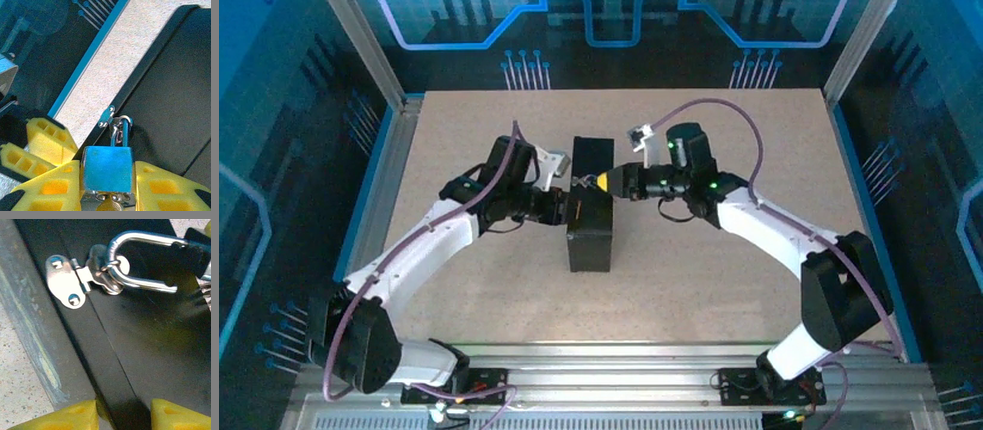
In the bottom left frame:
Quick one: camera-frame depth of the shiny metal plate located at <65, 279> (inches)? About 4in from the camera.
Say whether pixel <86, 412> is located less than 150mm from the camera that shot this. Yes.
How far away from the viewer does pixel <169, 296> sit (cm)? The depth is 11cm.
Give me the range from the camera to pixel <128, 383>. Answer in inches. Its depth is about 4in.
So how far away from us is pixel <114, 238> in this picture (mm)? Looks like 94mm.
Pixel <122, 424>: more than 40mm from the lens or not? Yes.
